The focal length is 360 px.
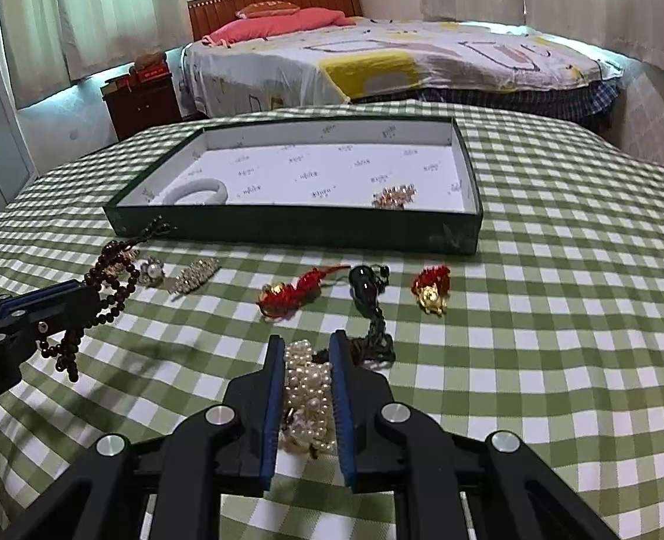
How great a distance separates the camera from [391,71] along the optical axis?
2.098 ft

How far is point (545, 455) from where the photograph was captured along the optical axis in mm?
132

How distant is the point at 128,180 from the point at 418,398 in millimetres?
458

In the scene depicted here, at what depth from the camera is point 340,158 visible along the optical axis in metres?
0.38

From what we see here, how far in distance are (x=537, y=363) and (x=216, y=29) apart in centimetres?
272.1

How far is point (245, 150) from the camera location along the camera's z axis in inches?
17.28

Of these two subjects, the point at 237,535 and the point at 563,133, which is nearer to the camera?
the point at 237,535

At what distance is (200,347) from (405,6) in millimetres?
2713

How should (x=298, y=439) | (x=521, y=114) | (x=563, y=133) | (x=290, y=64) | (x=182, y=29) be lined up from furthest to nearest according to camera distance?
(x=182, y=29) > (x=290, y=64) > (x=521, y=114) > (x=563, y=133) > (x=298, y=439)

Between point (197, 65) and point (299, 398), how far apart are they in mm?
2013

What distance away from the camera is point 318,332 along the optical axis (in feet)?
0.68

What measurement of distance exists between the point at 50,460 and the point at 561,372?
29.3 cm

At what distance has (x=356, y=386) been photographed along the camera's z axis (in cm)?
9.2

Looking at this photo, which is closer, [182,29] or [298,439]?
[298,439]

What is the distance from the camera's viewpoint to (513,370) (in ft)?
0.56

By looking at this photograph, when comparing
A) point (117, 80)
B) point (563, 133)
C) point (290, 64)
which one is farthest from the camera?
point (117, 80)

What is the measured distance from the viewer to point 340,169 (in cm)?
36.5

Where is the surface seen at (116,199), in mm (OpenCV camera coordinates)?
(-215, -70, 310)

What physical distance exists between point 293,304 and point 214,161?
11.21 inches

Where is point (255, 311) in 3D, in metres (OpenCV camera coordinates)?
(-0.048, 0.027, 0.224)

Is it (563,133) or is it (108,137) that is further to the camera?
(108,137)

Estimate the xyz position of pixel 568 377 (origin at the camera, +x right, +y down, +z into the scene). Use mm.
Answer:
(132, 60, 161)

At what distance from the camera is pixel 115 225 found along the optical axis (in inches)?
11.94
